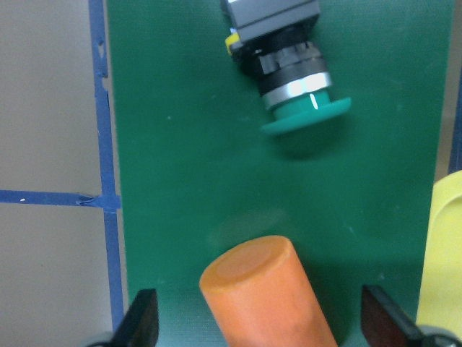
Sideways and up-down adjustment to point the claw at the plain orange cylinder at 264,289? 0.1 cm to the right and 1.6 cm up
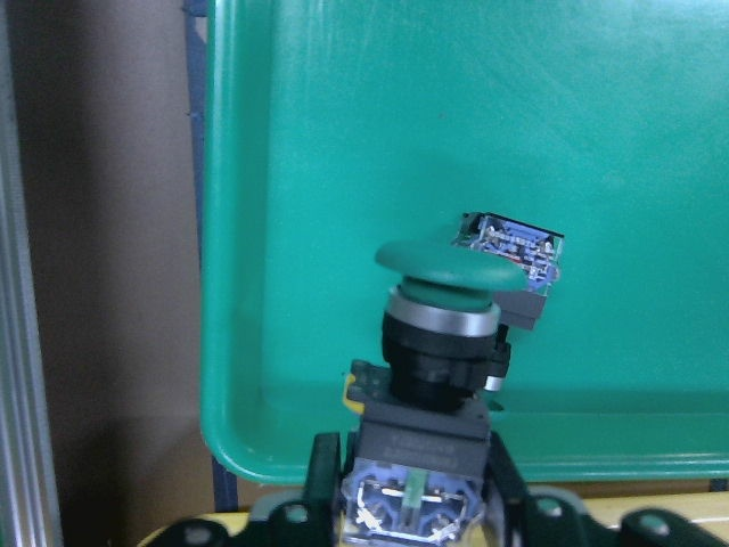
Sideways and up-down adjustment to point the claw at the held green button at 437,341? 0.6 cm to the right and 4.5 cm up
